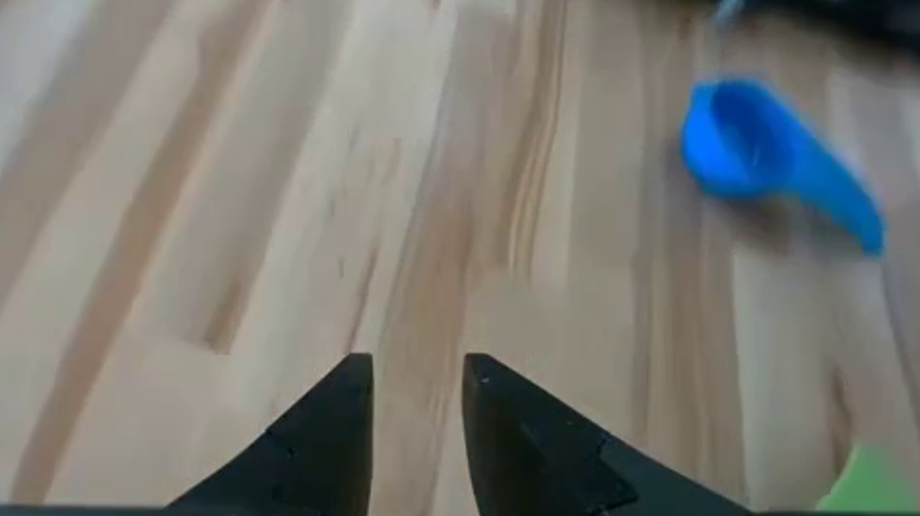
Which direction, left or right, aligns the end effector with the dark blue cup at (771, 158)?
right

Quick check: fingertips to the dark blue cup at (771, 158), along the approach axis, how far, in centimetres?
23.3 cm

